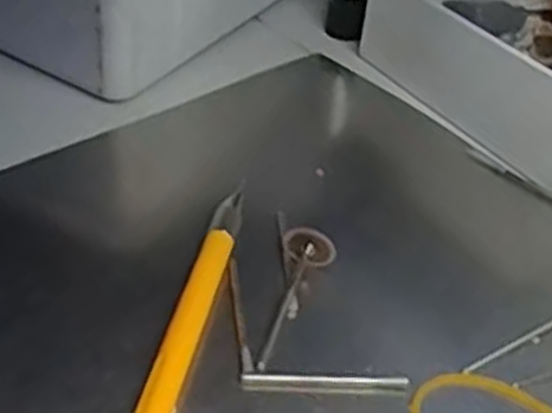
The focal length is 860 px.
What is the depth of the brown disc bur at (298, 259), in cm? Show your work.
Edges: (293, 228), (263, 372)
True size ≈ 4.2 cm
Apparent size = sqrt((293 - 263)^2 + (372 - 228)^2) = 147 px
Distance from the camera = focal length * true size / apparent size = 860 * 4.2 / 147 = 24.6 cm
